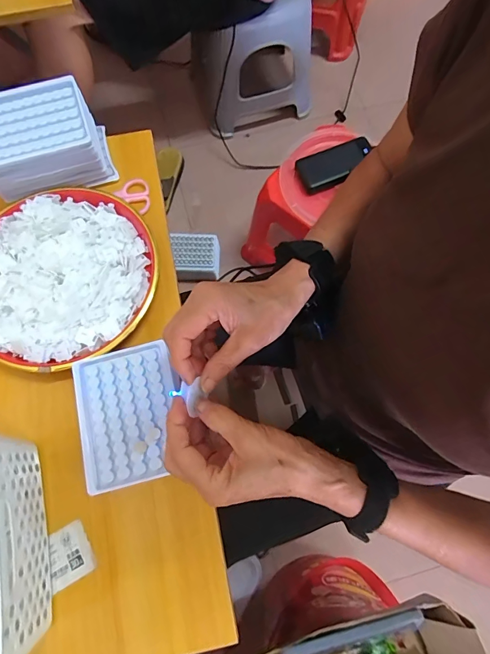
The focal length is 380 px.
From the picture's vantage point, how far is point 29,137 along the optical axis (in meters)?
0.427

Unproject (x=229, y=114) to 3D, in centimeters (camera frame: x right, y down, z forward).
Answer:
(-4.3, -58.9, 104.9)

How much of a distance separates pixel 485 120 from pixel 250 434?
9.12 inches

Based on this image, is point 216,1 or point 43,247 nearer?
point 43,247

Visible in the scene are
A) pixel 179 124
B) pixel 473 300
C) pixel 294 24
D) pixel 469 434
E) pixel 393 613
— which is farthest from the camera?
pixel 179 124

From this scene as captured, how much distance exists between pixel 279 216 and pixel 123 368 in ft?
1.731

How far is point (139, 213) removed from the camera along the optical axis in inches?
18.45

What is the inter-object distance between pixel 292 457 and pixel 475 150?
0.215m

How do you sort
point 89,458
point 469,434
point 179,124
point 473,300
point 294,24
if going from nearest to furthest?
point 473,300 → point 469,434 → point 89,458 → point 294,24 → point 179,124

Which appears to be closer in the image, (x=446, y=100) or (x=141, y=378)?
(x=446, y=100)

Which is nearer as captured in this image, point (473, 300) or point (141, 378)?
point (473, 300)

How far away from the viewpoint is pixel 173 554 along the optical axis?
1.214 ft

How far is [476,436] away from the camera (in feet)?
0.736

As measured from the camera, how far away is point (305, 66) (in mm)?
1066

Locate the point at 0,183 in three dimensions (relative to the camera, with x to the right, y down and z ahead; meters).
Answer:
(-0.280, -0.165, 0.433)

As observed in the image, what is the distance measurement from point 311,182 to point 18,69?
827 millimetres

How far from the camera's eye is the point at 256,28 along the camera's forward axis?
87.5cm

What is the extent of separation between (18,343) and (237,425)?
0.265 meters

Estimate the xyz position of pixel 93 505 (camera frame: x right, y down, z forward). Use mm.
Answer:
(-152, 179, 379)

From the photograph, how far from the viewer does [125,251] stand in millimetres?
443

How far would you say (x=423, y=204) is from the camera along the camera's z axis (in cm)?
22.9

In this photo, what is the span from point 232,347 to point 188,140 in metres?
0.978

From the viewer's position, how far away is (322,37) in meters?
1.154
